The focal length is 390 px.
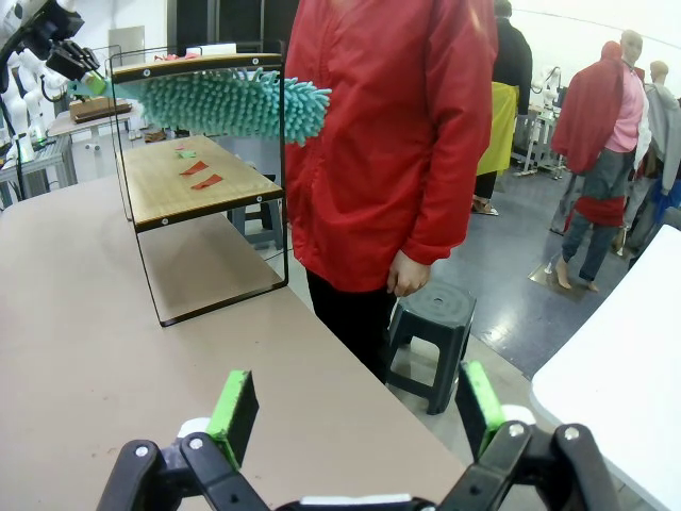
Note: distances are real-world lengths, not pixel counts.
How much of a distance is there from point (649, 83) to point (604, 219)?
1.455 metres

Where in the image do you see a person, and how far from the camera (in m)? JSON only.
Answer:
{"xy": [393, 138], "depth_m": 0.615}

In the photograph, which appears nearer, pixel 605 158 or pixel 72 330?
pixel 72 330

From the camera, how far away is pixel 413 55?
534mm

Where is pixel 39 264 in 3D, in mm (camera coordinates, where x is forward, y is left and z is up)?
(606, 609, 5)

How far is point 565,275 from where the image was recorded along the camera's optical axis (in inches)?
84.86

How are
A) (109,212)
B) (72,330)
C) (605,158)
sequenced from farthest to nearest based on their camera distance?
(605,158), (109,212), (72,330)

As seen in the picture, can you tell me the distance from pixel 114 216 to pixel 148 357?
50.0 cm

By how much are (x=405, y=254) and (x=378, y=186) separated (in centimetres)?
12.8

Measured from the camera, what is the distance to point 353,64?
575mm

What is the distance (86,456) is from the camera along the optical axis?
31.1cm

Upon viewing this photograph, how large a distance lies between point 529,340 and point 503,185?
2.456 m

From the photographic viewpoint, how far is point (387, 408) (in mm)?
413

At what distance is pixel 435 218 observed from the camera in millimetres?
614

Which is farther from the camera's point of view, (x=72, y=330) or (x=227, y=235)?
(x=227, y=235)

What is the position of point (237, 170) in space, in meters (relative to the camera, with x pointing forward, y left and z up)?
(0.575, 0.162, 0.151)

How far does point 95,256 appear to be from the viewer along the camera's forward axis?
0.640m

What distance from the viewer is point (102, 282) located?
0.574 meters
